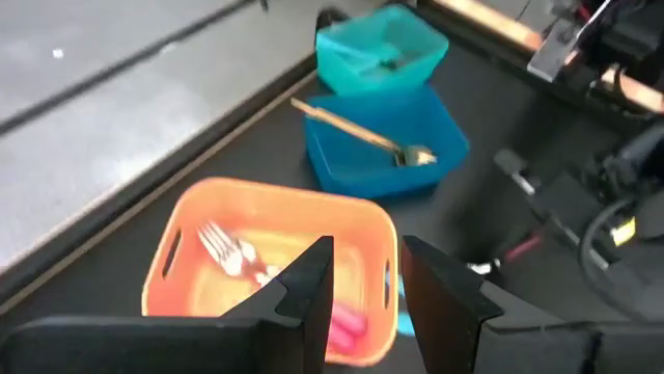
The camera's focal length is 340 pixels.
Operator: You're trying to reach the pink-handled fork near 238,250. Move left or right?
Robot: left
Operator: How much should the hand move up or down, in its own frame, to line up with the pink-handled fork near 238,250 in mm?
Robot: down by 124 mm
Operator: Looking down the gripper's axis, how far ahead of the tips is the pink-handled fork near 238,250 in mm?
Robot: 212 mm
